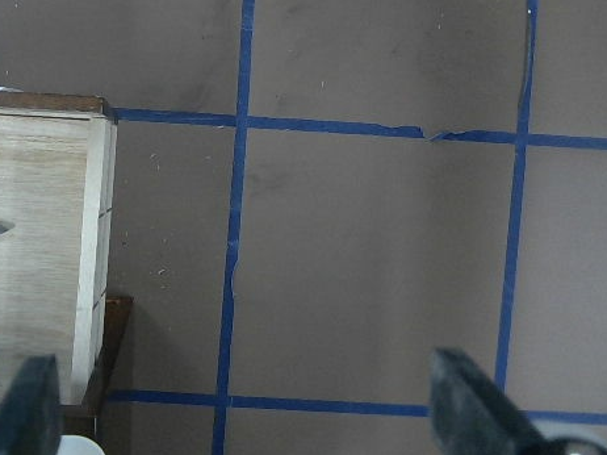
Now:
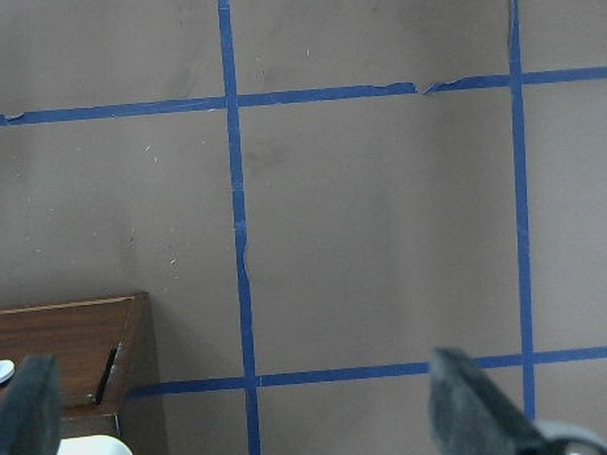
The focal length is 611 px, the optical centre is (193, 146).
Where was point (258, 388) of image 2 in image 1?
[228, 408]
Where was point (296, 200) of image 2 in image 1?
[291, 227]
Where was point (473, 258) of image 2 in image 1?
[457, 308]
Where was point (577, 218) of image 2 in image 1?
[563, 283]
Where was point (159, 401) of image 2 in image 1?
[128, 408]
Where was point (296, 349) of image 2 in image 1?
[271, 374]
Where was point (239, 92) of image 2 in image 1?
[250, 113]
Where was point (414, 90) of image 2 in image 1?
[421, 135]
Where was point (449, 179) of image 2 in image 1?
[444, 227]
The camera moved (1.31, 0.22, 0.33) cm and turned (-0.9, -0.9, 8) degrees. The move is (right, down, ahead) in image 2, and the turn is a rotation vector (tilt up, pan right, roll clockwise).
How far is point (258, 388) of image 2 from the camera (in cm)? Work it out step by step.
Same point in image 1: (228, 408)
Lens distortion: small
With the camera's turn undone = (228, 408) rotated by (0.9, 0.9, -8) degrees = (273, 389)
Shift in x = 273 - 258 = 15 px
Pixels from centre = 273 - 193 = 80 px
Depth = (focal length * move right - pixels from centre * move ahead) / shift = (611 * 1.31 - 80 * 0.33) / 15 = (800.41 - 26.4) / 15 = 774.01 / 15 = 51.6 cm
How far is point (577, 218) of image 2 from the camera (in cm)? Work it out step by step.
Same point in image 1: (563, 283)
Lens distortion: small
With the camera's turn undone = (563, 283) rotated by (0.9, 0.9, -8) degrees = (590, 221)
Shift in x = 590 - 577 = 13 px
Pixels from centre = 590 - 193 = 397 px
Depth = (focal length * move right - pixels from centre * move ahead) / shift = (611 * 1.31 - 397 * 0.33) / 13 = (800.41 - 131.01) / 13 = 669.4 / 13 = 51.5 cm
